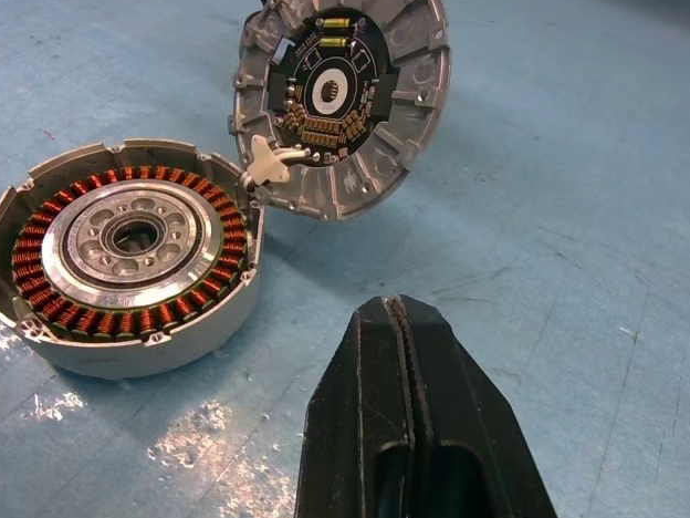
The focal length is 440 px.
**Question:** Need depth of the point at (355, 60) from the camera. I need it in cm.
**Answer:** 15.2 centimeters.

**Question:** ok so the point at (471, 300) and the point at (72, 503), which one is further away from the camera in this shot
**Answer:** The point at (471, 300).

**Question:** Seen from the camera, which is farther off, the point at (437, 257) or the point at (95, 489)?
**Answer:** The point at (437, 257).

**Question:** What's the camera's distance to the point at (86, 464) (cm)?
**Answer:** 14.0 centimeters.

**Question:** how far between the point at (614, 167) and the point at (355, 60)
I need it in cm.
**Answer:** 20.0 centimeters.

